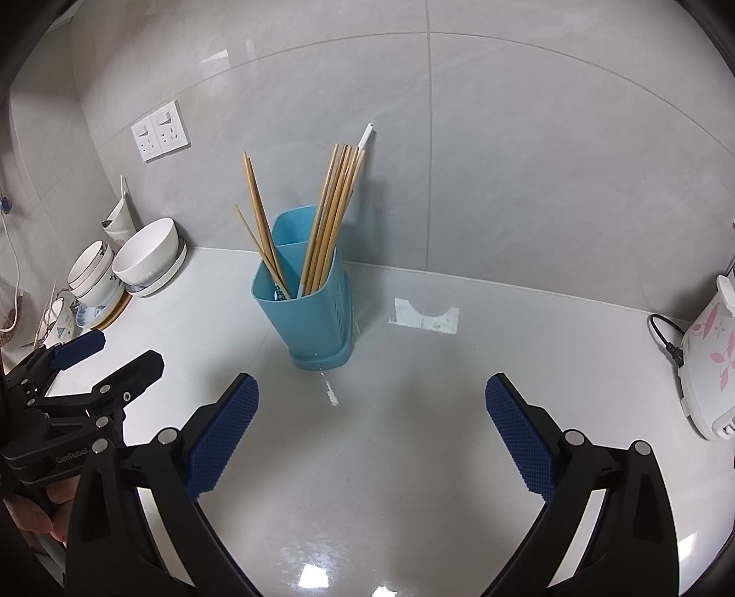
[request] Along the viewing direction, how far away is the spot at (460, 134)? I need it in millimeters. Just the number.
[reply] 265
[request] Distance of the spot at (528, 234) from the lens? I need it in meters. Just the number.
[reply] 0.331
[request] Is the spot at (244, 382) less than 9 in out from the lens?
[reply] yes
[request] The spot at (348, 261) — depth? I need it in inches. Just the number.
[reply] 18.4
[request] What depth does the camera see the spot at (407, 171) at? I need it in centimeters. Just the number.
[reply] 32.0
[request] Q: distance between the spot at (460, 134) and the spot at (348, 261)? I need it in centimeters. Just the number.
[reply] 27.2
